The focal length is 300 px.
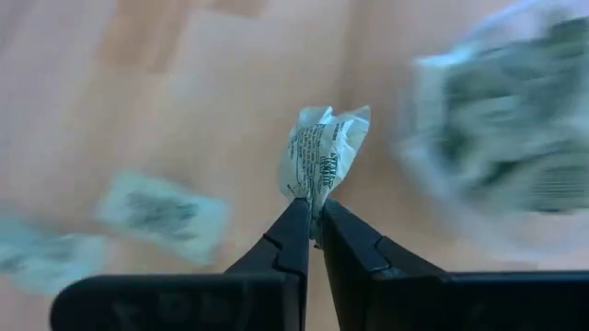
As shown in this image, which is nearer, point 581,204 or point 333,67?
point 581,204

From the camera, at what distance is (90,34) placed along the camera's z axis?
6.52 inches

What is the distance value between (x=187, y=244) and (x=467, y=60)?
0.151 meters

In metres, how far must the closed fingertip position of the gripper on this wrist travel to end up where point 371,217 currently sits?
0.056

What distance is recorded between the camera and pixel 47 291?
13.3 centimetres

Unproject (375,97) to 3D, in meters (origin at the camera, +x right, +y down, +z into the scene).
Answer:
(0.048, -0.039, 0.172)

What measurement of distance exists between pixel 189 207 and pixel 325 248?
0.243 feet

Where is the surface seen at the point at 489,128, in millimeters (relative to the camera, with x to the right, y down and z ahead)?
(85, -16, 129)

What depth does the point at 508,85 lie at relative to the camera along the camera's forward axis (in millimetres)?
128

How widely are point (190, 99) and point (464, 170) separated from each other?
5.50 inches

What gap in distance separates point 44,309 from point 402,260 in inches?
6.20

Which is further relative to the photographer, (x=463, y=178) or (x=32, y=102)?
(x=32, y=102)

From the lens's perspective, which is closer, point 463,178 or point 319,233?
point 319,233

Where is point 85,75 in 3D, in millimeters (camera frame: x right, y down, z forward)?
(-111, -48, 160)

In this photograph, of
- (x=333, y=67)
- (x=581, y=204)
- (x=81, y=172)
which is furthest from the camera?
(x=333, y=67)

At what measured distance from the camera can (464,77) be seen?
131 millimetres

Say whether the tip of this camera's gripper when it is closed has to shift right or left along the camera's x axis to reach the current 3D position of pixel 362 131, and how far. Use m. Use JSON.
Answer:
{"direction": "right", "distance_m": 0.018}

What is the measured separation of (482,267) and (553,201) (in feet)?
0.154

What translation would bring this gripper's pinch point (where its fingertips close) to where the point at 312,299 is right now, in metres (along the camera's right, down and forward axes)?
(-0.001, 0.046, 0.035)

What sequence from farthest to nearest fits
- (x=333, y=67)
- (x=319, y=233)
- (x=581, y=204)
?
(x=333, y=67) → (x=581, y=204) → (x=319, y=233)

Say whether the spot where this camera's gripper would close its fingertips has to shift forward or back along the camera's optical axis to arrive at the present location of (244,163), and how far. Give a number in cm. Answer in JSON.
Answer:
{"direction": "forward", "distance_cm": 4.7}

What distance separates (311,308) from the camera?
143mm

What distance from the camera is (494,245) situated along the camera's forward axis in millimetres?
158

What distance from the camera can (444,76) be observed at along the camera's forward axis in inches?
5.15

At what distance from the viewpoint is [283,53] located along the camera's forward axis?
0.568ft

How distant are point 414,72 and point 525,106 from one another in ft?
0.217

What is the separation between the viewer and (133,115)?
157mm
